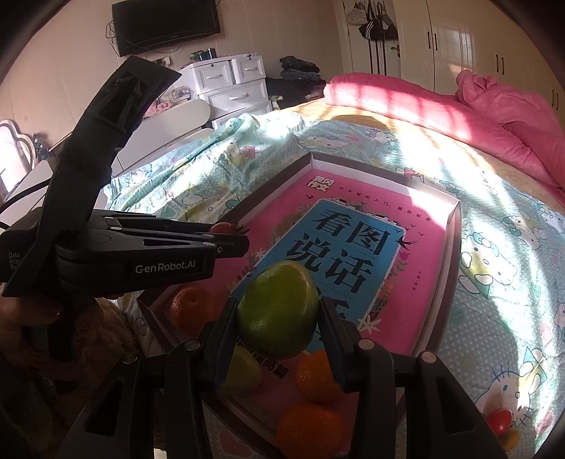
How does the red tomato near <224, 227> compare with the green fruit near <277, 309> in distance from the camera? Answer farther or closer.

farther

Is the green fruit near <277, 309> small enough across to fit between gripper fingers set to 76 mm? (Y/N)

Y

To be placed on the green fruit near <277, 309>, does the red tomato near <224, 227> have to go down or up in the frame?

down

